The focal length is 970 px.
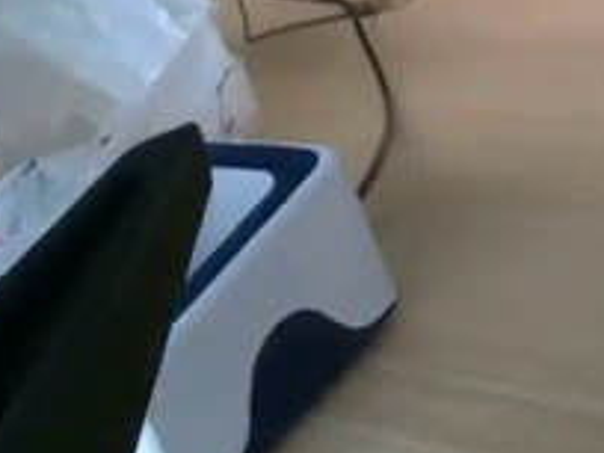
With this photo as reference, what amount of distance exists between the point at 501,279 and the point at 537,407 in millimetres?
72

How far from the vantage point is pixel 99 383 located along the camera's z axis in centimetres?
9.5

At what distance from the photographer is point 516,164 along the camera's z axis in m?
0.424

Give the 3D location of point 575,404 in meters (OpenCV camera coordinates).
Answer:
(0.080, 0.054, 0.281)

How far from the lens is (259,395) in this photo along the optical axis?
300mm

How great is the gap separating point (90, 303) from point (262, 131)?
1.508 ft

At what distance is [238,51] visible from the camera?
693 mm

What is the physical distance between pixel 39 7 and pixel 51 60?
31 mm

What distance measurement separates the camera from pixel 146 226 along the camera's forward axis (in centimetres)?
10.6

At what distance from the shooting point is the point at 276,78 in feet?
2.038

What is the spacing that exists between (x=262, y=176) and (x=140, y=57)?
259 mm

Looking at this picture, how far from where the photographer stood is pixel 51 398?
0.283 ft

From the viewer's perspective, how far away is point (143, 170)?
11.2 cm

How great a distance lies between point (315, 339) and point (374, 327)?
29 mm

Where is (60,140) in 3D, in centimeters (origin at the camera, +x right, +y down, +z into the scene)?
(-13.9, -5.1, 61.1)

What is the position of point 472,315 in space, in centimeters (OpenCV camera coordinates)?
(5.9, 3.2, 33.8)

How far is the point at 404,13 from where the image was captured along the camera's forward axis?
65.6 centimetres
